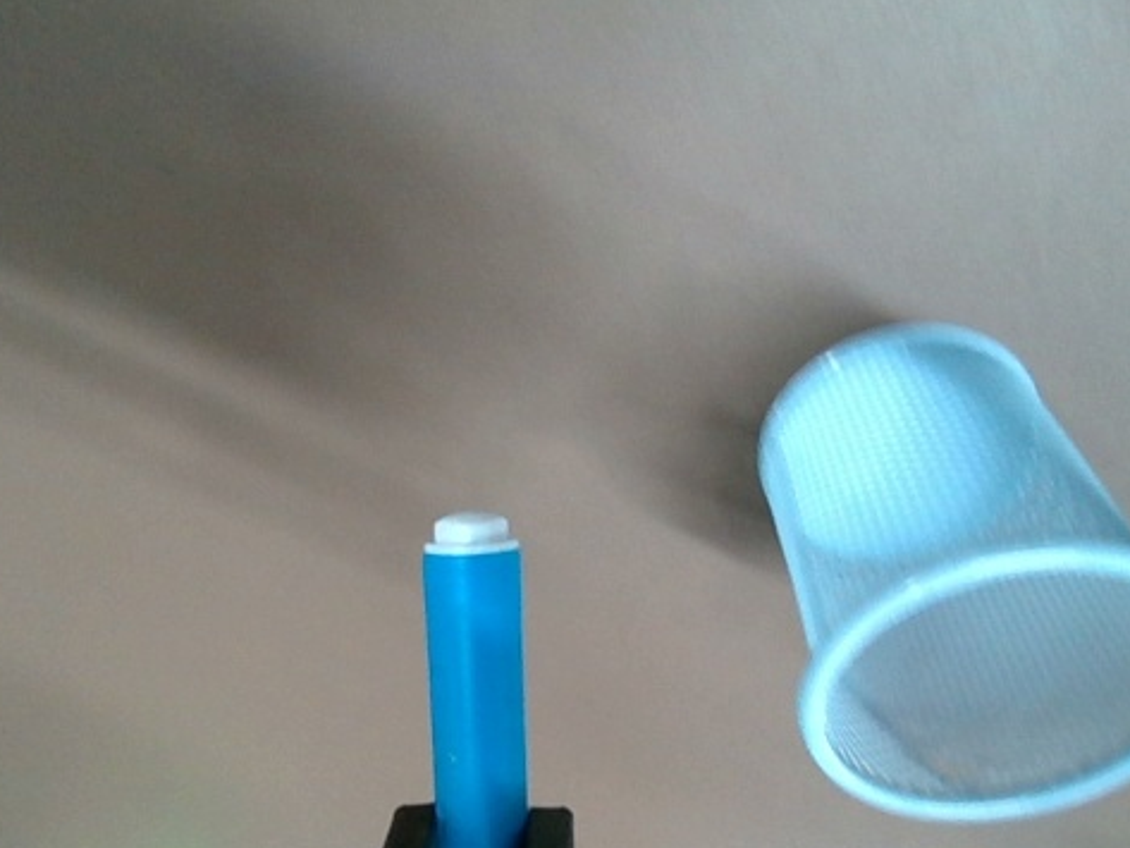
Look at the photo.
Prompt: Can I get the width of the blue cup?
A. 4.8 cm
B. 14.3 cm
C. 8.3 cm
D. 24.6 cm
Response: C

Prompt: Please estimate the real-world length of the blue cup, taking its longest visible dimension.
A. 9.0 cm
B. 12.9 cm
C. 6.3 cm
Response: B

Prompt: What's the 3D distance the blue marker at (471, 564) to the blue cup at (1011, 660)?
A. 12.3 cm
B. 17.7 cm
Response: B

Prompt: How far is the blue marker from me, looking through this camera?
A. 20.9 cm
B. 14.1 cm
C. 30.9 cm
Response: B

